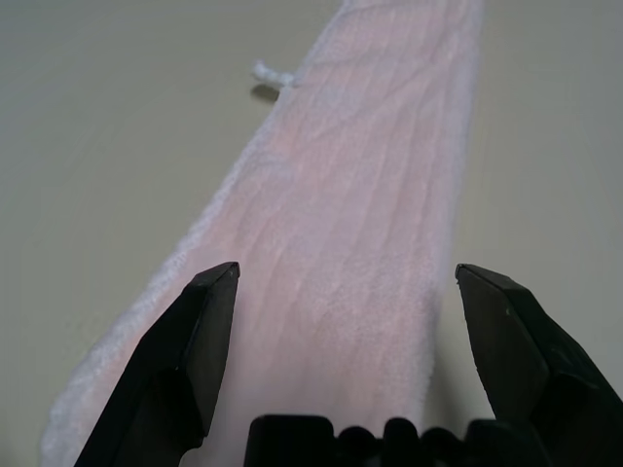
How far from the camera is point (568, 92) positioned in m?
0.232

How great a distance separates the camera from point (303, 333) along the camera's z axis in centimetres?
15.7

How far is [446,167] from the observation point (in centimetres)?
20.3

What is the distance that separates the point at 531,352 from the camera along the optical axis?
3.03 inches

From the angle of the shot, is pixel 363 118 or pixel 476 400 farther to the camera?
pixel 363 118

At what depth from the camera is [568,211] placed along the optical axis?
178 millimetres

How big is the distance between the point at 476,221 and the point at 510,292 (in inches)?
3.78

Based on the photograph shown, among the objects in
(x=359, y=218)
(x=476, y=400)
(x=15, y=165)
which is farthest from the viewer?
(x=15, y=165)

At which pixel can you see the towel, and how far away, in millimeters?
(360,224), 186 millimeters

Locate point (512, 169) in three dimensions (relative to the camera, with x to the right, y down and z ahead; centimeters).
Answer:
(10.5, -3.7, 19.9)

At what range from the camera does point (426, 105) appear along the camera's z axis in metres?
0.232

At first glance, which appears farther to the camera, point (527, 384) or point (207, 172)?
point (207, 172)

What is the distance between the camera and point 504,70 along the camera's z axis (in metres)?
0.255

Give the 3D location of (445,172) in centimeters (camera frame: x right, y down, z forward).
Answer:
(7.0, -3.5, 20.1)

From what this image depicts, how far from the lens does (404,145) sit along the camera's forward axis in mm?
213

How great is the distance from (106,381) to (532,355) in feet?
0.495

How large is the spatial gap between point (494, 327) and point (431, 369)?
0.056 metres

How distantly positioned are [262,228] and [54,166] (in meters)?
0.170
